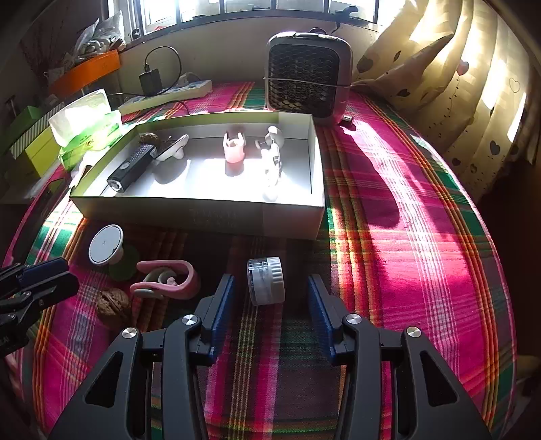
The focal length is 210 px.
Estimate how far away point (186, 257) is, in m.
0.143
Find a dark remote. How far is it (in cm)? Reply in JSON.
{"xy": [130, 168], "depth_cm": 17.8}
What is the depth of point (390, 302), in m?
0.118
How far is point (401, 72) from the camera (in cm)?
30.2
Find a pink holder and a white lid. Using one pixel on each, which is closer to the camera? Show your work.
Pink holder: pixel (233, 149), depth: about 19.5 cm
White lid: pixel (265, 281), depth: about 10.6 cm
Compare the depths: 10.6 < 19.5
Closer: white lid
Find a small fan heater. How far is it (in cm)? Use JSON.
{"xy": [308, 71], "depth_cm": 20.2}
